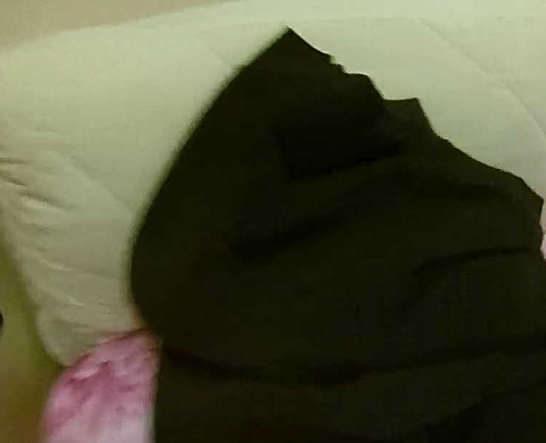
**Distance from point (532,106) to point (493,183)?
Options: 250mm | 63mm | 126mm**
126mm

**Depth of point (207,69) from the viewer?
Options: 399mm | 214mm | 62mm | 115mm**
399mm

**Checking: how far is point (152,264) from point (93,441)?
Options: 327mm | 152mm | 70mm**
152mm

**Measure point (531,80) to point (207,69), straight line.
Options: 299mm | 199mm**
299mm

